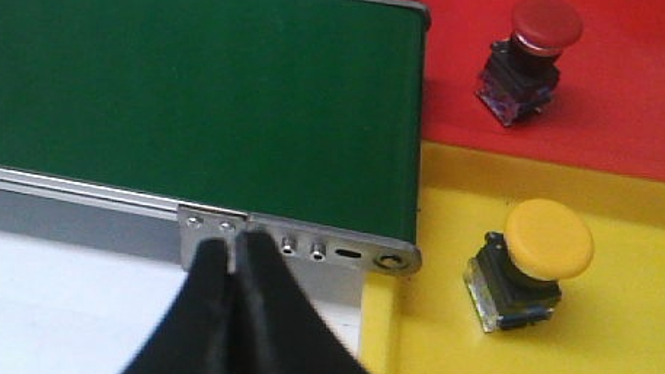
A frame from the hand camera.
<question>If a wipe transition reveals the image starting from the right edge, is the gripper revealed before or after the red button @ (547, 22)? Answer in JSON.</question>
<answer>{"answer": "after"}</answer>
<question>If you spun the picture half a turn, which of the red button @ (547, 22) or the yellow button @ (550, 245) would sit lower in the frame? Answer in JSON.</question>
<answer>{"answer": "the red button"}</answer>
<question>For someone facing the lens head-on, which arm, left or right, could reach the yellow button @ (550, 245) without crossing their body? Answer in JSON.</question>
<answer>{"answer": "left"}</answer>
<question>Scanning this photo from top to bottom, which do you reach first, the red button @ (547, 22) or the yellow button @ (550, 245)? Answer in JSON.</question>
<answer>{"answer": "the red button"}</answer>
